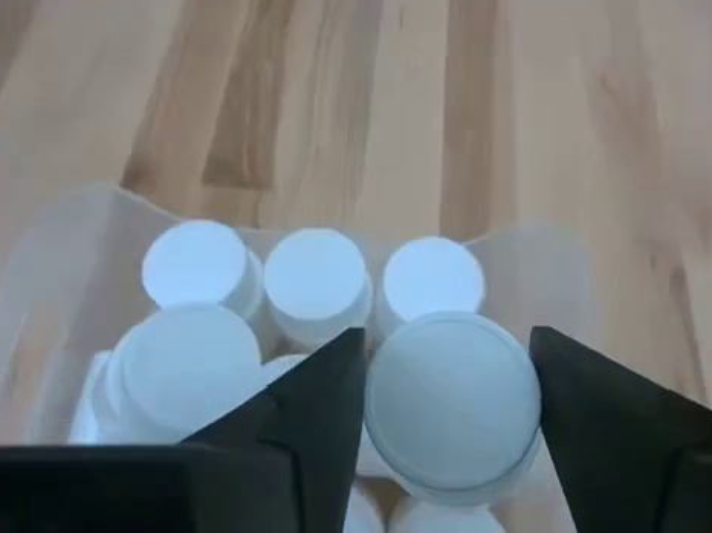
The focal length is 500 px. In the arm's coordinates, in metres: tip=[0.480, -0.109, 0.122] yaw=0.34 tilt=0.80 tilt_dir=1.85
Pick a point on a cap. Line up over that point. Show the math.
Cap: at (453, 385)
Going straight down, the gripper lands at: (449, 346)
Gap right in the picture ≈ -0.001 m
Gap up in the picture ≈ -0.011 m
Picture right, in the arm's axes = (cos(yaw), sin(yaw)) = (cos(0.34), sin(0.34)) = (0.943, 0.333)
Picture up, in the arm's axes = (-sin(yaw), cos(yaw)) = (-0.333, 0.943)
Move = gap right × picture right + gap up × picture up = -0.001 × (0.943, 0.333) + (-0.011) × (-0.333, 0.943) = (0.003, -0.011) m
Goal = tip + move = (0.480, -0.109) + (0.003, -0.011) = (0.483, -0.120) m
Length of the move = √(0.003² + (-0.011)²) = 0.011 m
Already lined up (within 0.02 m)? 0.011 < 0.02, so yes
